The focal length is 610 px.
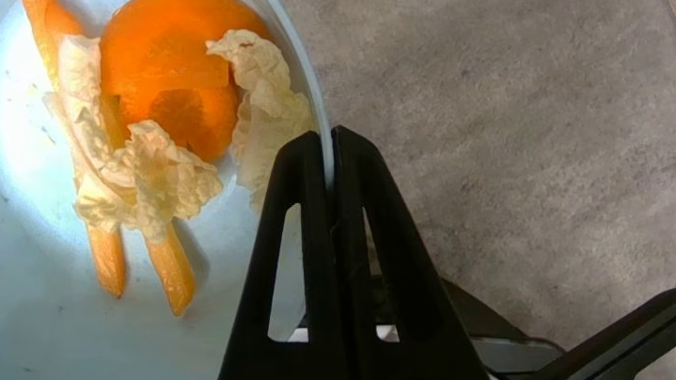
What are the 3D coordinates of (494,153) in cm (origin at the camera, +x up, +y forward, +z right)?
(4.4, 75.0, 18.4)

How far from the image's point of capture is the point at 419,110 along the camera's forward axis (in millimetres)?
735

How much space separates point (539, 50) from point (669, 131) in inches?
7.22

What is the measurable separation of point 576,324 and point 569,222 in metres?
0.142

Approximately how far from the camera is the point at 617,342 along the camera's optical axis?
0.799 ft

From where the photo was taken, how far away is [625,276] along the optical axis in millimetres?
797

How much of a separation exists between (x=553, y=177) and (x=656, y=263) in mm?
175

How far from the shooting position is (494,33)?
0.711 metres

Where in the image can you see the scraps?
(153, 125)

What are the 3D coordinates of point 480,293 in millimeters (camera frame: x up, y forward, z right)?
(-133, 804, 180)

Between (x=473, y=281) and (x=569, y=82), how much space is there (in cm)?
26.9

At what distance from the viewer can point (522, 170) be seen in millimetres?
757

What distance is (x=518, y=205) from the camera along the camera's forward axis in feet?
2.523

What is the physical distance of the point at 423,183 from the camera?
76.2cm

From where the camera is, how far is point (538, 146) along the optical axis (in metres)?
0.748
